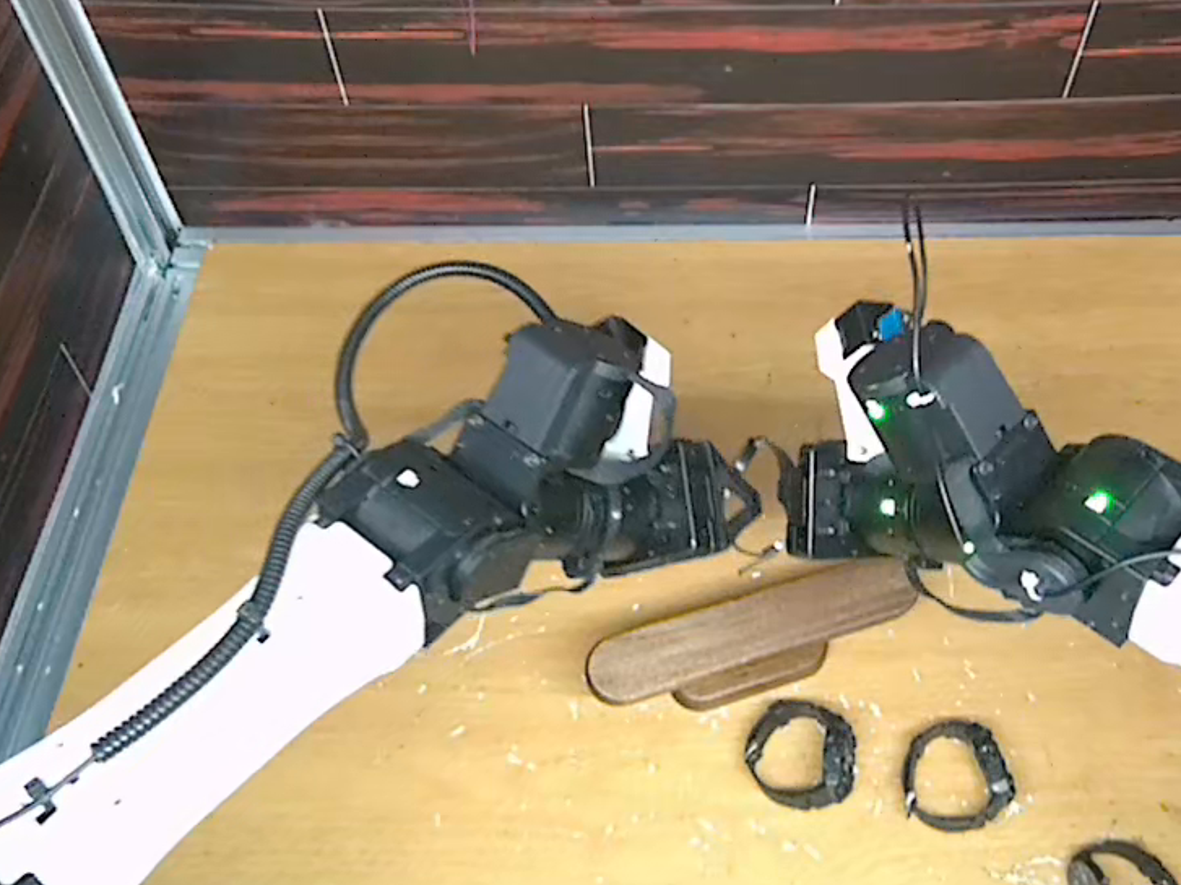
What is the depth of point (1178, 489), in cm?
52.9
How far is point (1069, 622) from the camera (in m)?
0.523
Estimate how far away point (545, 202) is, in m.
1.228
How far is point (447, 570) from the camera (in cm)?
52.0
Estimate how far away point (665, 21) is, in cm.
104.7
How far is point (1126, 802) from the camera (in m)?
0.866
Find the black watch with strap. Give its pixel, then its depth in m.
(1003, 788), 0.838 m
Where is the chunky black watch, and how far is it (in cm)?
(839, 772), 84.0 cm
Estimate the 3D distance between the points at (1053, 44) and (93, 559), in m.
0.951
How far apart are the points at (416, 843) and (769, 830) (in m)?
0.252
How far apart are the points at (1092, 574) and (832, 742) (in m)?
0.389
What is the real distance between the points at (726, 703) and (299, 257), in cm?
64.4
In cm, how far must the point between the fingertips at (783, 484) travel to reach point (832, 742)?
21.3
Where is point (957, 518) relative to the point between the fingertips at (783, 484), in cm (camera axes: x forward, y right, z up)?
-20.5, 6.3, 0.7
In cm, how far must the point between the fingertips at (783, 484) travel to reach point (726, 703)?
22.8
